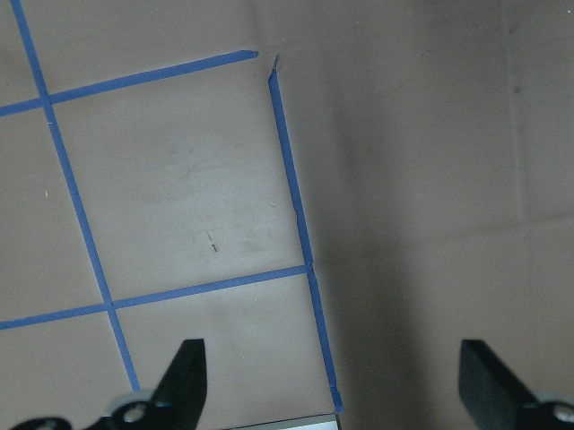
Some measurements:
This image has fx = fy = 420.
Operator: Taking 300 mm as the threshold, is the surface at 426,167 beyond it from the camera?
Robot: yes
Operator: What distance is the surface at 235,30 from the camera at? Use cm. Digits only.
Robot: 41.6
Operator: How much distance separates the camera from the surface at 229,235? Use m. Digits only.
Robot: 0.462
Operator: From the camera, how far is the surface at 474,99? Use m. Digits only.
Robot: 0.427
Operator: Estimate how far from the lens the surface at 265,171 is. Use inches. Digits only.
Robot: 17.6
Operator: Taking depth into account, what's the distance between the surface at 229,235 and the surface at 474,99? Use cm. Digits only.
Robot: 29.4
